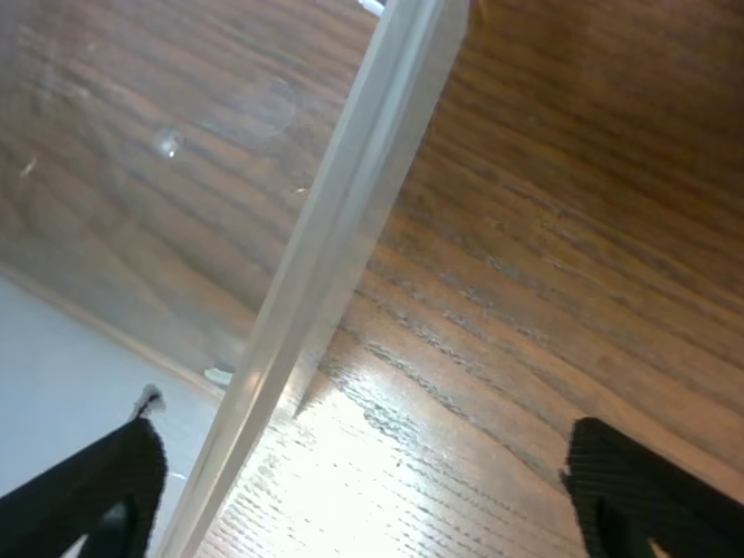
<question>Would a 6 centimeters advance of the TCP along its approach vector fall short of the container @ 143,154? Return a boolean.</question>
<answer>True</answer>
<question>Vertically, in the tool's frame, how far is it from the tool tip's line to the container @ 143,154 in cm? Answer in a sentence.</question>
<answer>In the end effector frame, the vertical misalignment between the approach axis and the container @ 143,154 is 3.4 centimeters up.</answer>
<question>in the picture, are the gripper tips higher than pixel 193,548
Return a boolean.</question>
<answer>True.</answer>
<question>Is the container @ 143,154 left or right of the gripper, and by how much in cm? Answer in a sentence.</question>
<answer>To line the gripper up with the container @ 143,154, it needs to move 8.4 centimeters left.</answer>
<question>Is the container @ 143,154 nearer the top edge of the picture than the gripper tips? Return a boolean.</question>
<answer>True.</answer>
